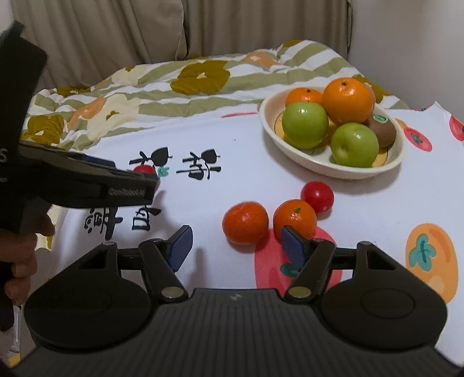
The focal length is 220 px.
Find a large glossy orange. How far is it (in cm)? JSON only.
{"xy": [348, 101], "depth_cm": 19.8}
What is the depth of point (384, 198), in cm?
19.7
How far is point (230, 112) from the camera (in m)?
0.653
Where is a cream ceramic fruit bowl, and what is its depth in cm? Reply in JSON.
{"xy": [274, 108], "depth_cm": 28.9}
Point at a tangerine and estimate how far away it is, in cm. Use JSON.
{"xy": [245, 223], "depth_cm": 16.2}
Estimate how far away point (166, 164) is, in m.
0.258
